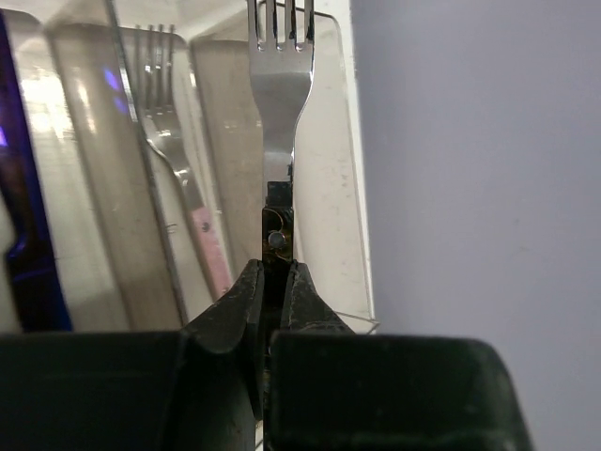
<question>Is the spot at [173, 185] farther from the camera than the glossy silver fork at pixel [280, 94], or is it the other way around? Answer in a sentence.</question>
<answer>Of the spot at [173, 185] and the glossy silver fork at pixel [280, 94], the one with the larger depth is the spot at [173, 185].</answer>
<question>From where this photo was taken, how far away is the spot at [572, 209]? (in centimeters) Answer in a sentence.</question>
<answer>The spot at [572, 209] has a depth from the camera of 34.1 centimeters.</answer>
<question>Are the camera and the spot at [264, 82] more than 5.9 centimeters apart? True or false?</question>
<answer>true</answer>
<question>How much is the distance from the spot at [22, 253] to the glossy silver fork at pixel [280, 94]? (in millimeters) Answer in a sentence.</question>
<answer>Taking depth into account, the spot at [22, 253] and the glossy silver fork at pixel [280, 94] are 134 millimeters apart.</answer>
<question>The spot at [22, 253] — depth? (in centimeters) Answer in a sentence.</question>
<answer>The estimated depth of the spot at [22, 253] from the camera is 16.3 centimeters.</answer>
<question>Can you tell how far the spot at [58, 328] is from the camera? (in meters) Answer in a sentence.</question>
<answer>Measured from the camera, the spot at [58, 328] is 0.176 meters away.</answer>
